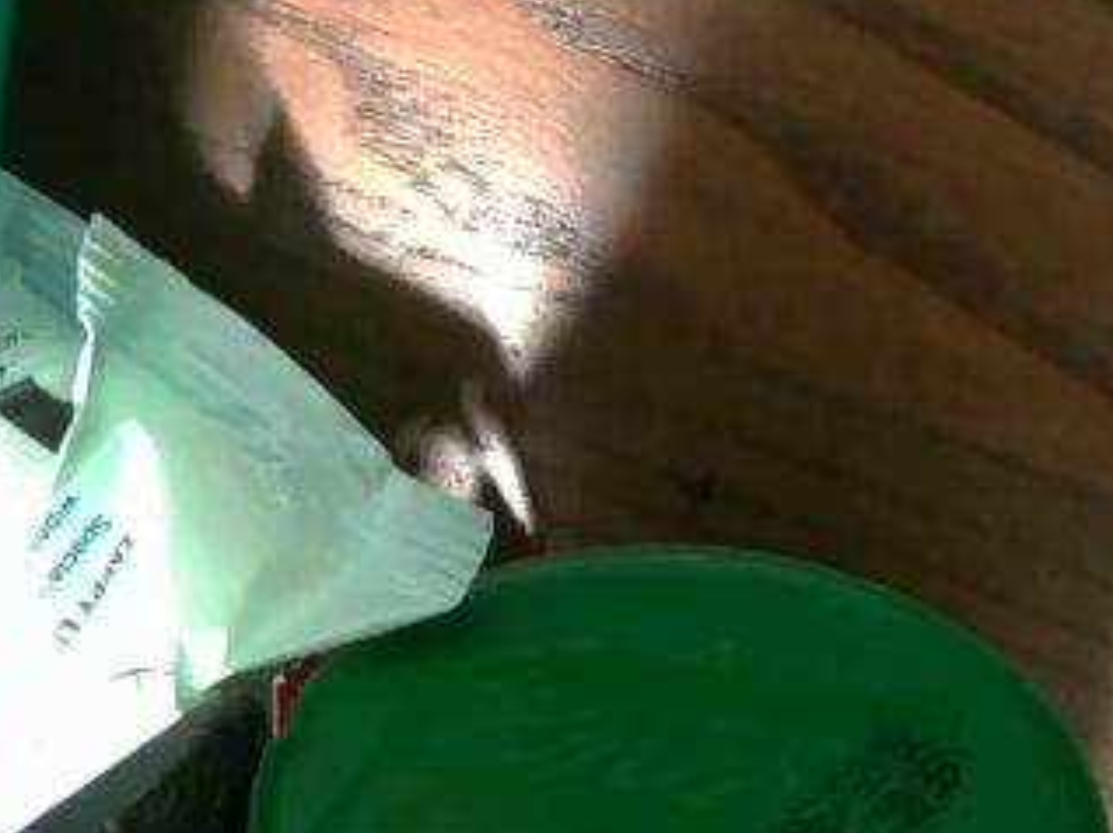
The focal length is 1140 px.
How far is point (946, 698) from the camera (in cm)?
9.3
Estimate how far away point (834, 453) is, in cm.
11.8
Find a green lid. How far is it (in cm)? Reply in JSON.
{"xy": [684, 775], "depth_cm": 8.5}
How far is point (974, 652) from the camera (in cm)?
9.7
